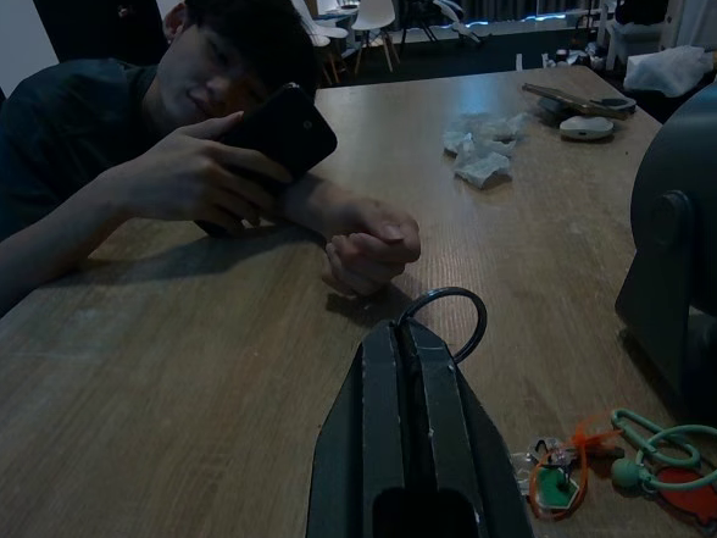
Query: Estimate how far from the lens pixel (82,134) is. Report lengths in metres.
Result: 0.591m
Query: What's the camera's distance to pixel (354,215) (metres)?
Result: 0.370m
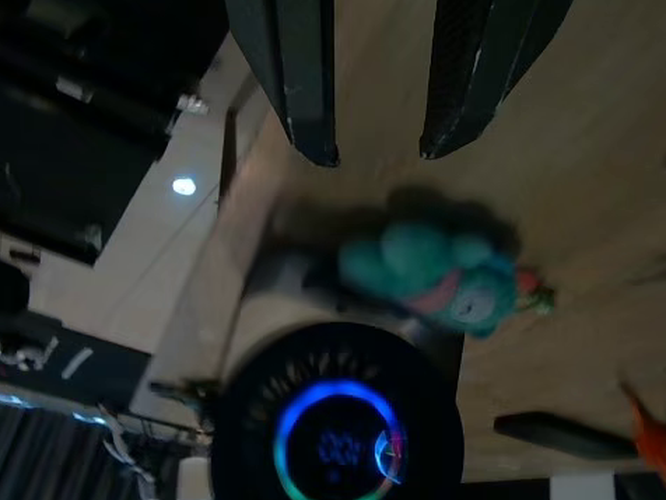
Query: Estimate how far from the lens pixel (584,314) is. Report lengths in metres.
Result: 0.339m
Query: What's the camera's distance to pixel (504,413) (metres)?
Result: 0.596m
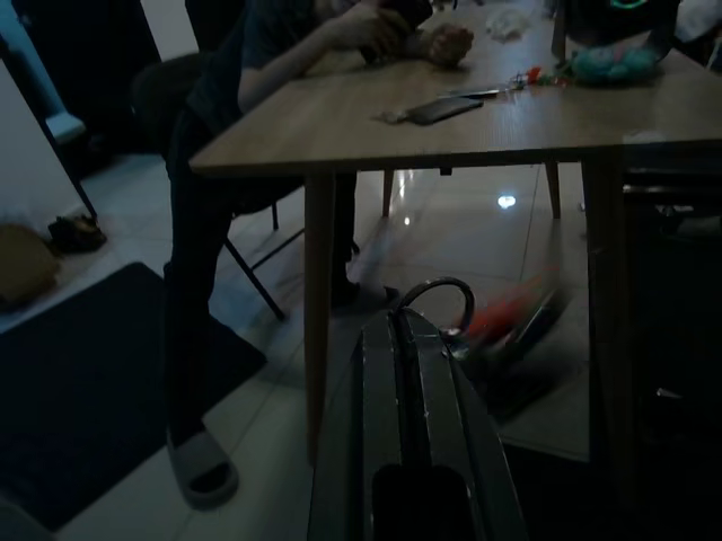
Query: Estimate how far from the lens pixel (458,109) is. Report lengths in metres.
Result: 0.569m
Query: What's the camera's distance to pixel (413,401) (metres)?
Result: 0.075m
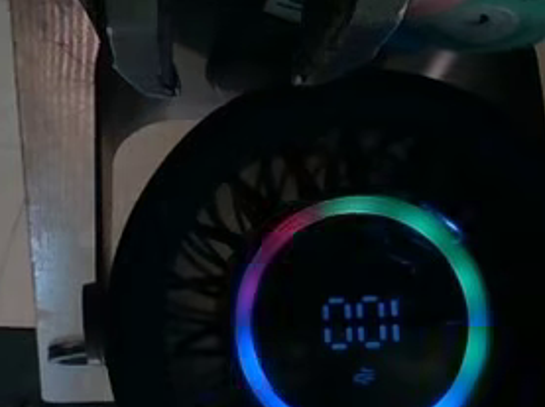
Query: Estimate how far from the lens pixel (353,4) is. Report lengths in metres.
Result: 0.086m
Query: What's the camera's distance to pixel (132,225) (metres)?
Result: 0.134m
